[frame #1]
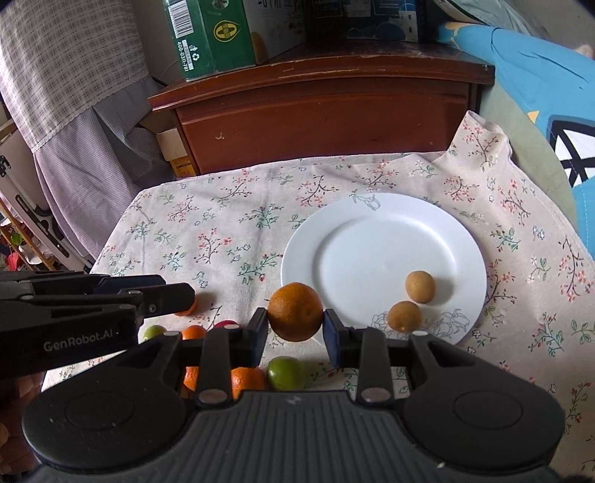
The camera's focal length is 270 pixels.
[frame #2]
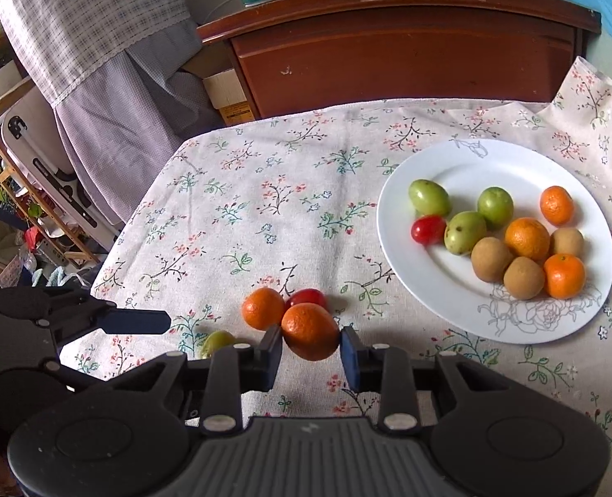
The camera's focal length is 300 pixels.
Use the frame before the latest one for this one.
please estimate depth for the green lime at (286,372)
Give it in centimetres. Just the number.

19

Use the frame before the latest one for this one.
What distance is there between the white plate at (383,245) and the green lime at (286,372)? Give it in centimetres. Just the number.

17

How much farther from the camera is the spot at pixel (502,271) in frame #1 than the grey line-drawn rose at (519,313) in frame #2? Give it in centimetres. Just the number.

8

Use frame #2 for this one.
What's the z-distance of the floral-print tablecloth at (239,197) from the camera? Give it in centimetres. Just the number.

32

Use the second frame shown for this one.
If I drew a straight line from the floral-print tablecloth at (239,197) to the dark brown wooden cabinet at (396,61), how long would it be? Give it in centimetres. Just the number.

24

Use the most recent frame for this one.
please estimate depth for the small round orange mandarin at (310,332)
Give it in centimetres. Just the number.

14

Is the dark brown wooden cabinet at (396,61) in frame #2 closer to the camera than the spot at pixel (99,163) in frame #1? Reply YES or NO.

YES.

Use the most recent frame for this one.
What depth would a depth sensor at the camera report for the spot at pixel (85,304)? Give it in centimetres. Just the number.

16

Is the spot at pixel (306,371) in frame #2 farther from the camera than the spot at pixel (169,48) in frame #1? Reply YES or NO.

NO.

